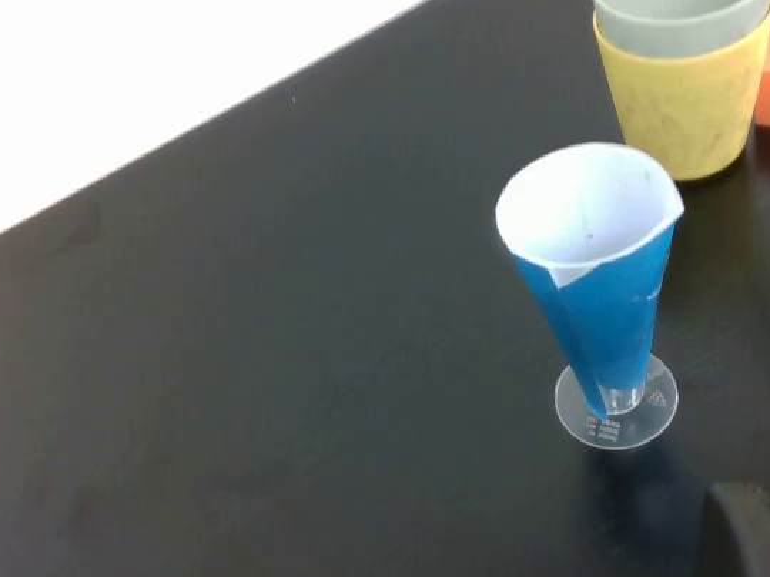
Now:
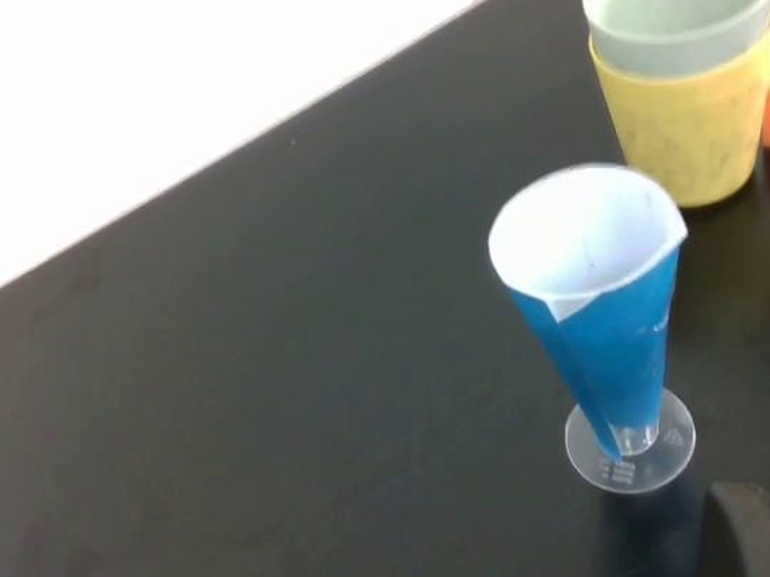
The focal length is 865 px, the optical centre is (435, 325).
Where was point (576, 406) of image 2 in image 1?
[568, 367]
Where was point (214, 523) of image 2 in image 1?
[219, 467]
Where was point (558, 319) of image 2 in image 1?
[558, 286]
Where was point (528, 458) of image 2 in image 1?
[519, 415]
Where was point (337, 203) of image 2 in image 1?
[340, 163]
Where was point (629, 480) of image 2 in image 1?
[614, 438]
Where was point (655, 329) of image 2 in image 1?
[648, 298]
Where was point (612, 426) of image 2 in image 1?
[601, 387]
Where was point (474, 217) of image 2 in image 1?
[474, 183]
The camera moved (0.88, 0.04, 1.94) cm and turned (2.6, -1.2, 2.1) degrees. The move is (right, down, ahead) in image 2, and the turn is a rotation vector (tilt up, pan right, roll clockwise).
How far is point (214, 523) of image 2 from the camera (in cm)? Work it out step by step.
In image 1: (219, 467)
Lens distortion: small
Corrected for the turn = (219, 467) rotated by (-2.6, 1.2, -2.1) degrees = (242, 514)
Shift in x = 242 - 214 = 28 px
Pixels from centre = 242 - 435 = -193 px
Depth = (focal length * move right - pixels from centre * move ahead) / shift = (865 * 0.88 - (-193) * 1.94) / 28 = (761.2 - (-374.42)) / 28 = 1135.62 / 28 = 40.6 cm
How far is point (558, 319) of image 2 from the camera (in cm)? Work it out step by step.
In image 1: (558, 286)
Lens distortion: small
Corrected for the turn = (558, 286) rotated by (-2.6, 1.2, -2.1) degrees = (576, 320)
Shift in x = 576 - 558 = 18 px
Pixels from centre = 576 - 435 = 141 px
Depth = (focal length * move right - pixels from centre * move ahead) / shift = (865 * 0.88 - 141 * 1.94) / 18 = (761.2 - 273.54) / 18 = 487.66 / 18 = 27.1 cm
